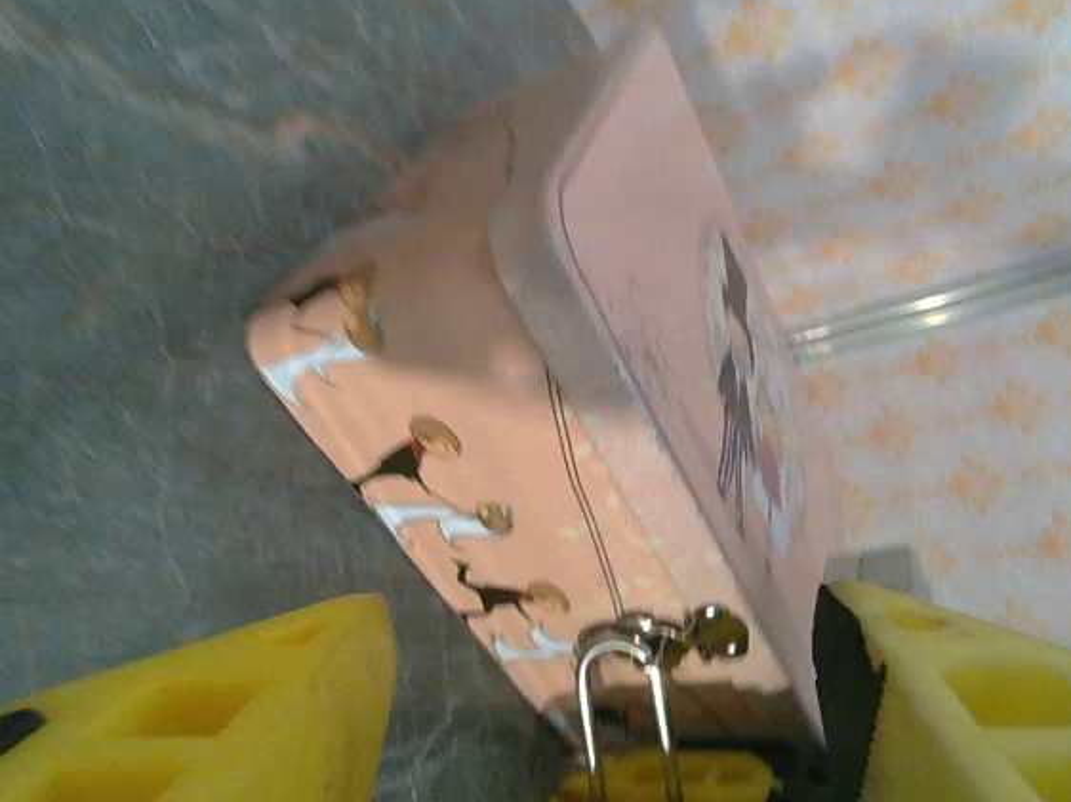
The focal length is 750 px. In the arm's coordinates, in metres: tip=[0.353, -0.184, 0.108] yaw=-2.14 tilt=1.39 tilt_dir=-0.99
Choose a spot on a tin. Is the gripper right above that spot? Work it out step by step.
Tin: pixel (629, 267)
Going straight down, the gripper lands at: (98, 700)
Error right in the picture ≈ 0.031 m
Error up in the picture ≈ 0.093 m
Picture right, in the arm's axes = (cos(yaw), sin(yaw)) = (cos(-2.14), sin(-2.14)) = (-0.539, -0.842)
Picture up, in the arm's axes = (-sin(yaw), cos(yaw)) = (0.842, -0.539)
Move = error right * picture right + error up * picture up = 0.031 * (-0.539, -0.842) + 0.093 * (0.842, -0.539) = (0.062, -0.076) m
New position = tip + move = (0.353, -0.184) + (0.062, -0.076) = (0.415, -0.260) m
Length of the move = sqrt(0.062^2 + (-0.076)^2) = 0.098 m
Lined up (within 0.02 m)? 0.098 >= 0.02, so no
